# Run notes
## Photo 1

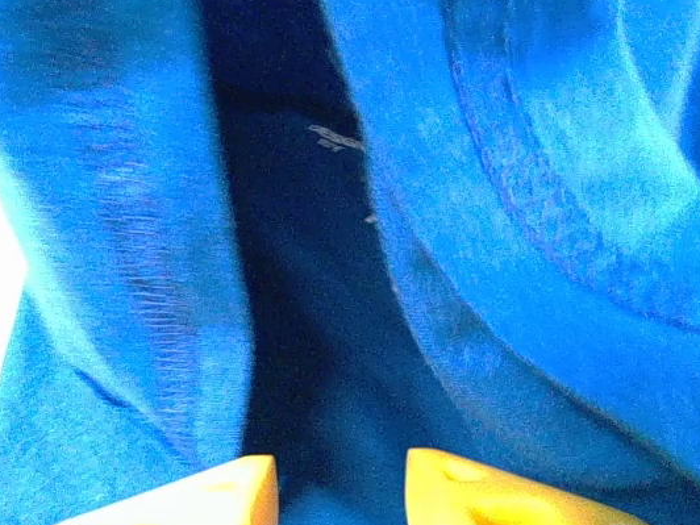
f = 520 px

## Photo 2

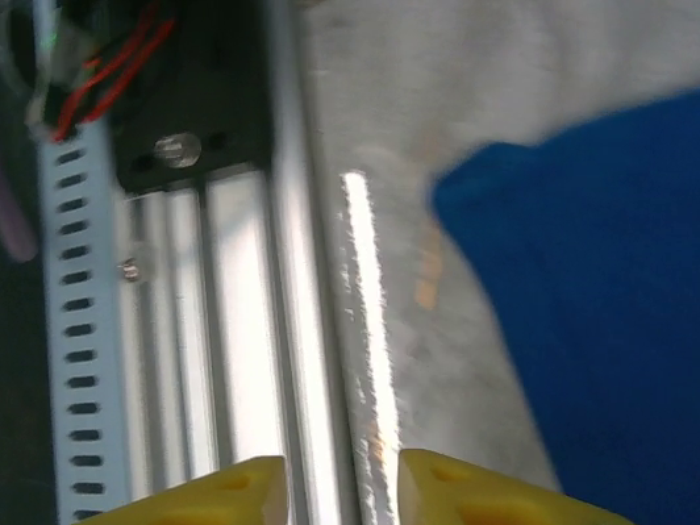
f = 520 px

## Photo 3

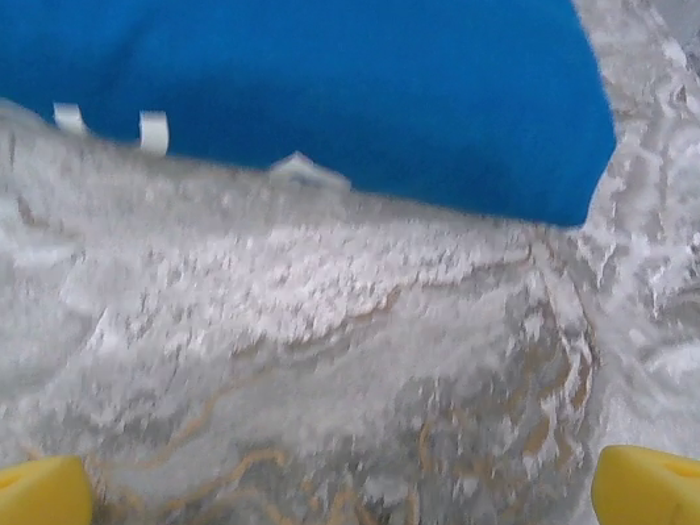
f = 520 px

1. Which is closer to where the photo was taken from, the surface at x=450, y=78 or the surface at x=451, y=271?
Comparing the surface at x=450, y=78 and the surface at x=451, y=271, the smaller distance from the camera belongs to the surface at x=450, y=78.
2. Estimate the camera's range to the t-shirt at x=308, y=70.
The t-shirt at x=308, y=70 sits 5.3 inches from the camera.
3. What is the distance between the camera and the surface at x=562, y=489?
In camera coordinates, the surface at x=562, y=489 has a depth of 5.5 inches.
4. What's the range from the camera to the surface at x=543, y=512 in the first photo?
From where the picture was taken, the surface at x=543, y=512 in the first photo is about 2.7 inches away.
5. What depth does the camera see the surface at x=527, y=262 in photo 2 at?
The surface at x=527, y=262 in photo 2 appears at a camera distance of 6.0 inches.
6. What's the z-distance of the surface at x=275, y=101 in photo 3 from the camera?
The camera is separated from the surface at x=275, y=101 in photo 3 by 5.3 inches.
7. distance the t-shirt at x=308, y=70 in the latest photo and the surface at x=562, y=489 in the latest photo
Between the t-shirt at x=308, y=70 in the latest photo and the surface at x=562, y=489 in the latest photo, the distance is 5.2 inches.
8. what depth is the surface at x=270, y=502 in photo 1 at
Along the camera's viewing axis, the surface at x=270, y=502 in photo 1 is 3.3 inches out.
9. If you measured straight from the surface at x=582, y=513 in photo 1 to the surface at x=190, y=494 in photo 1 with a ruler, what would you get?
A string stretched from the surface at x=582, y=513 in photo 1 to the surface at x=190, y=494 in photo 1 would measure 2.1 inches.
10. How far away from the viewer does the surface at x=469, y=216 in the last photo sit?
The distance between the lens and the surface at x=469, y=216 in the last photo is 7.0 inches.
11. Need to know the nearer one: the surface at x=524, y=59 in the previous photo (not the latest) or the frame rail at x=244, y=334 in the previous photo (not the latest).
Between the frame rail at x=244, y=334 in the previous photo (not the latest) and the surface at x=524, y=59 in the previous photo (not the latest), the nearer to the camera turns out to be the surface at x=524, y=59 in the previous photo (not the latest).
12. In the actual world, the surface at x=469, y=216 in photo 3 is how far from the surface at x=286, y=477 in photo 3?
In the real scene, the surface at x=469, y=216 in photo 3 and the surface at x=286, y=477 in photo 3 are separated by 4.1 inches, point to point.
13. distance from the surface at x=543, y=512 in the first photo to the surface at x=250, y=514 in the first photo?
The distance of the surface at x=543, y=512 in the first photo from the surface at x=250, y=514 in the first photo is about 1.6 inches.
